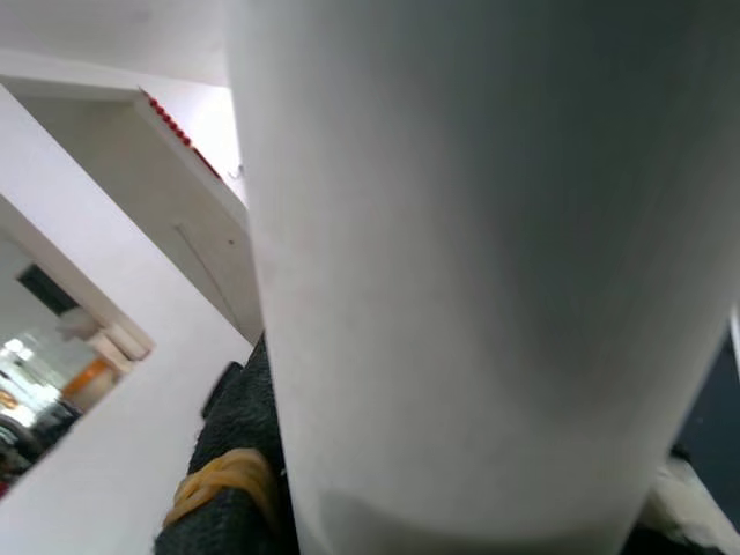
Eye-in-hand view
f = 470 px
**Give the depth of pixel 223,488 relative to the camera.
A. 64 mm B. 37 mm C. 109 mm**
A

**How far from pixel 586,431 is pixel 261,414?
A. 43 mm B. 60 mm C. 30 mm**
A

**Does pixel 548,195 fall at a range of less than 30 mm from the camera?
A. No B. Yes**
A

